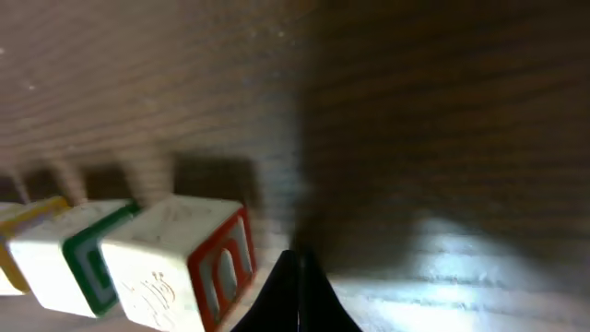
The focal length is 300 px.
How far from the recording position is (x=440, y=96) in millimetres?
65

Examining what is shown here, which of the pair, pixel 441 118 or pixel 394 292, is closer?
pixel 441 118

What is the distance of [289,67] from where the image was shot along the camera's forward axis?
7.5 centimetres

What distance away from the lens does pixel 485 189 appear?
0.07m

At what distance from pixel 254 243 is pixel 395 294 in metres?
0.05

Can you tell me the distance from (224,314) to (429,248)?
0.197 ft

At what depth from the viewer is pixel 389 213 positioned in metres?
0.08

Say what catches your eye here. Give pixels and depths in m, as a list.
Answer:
- end block (184, 263): 0.072 m

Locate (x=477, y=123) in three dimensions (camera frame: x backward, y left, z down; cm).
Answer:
(-6.4, -4.0, -0.9)

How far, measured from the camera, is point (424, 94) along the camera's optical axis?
66 mm

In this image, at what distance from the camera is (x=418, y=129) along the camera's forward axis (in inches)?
2.73

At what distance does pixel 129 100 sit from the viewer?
3.86 inches

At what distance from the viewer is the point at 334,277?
9.3cm

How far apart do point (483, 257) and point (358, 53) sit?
0.194 ft

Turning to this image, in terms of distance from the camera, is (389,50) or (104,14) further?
(104,14)

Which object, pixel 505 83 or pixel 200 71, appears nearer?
pixel 505 83

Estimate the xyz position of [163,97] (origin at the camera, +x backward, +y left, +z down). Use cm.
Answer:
(-9.2, 4.0, -2.1)

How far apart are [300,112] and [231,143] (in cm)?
2.4
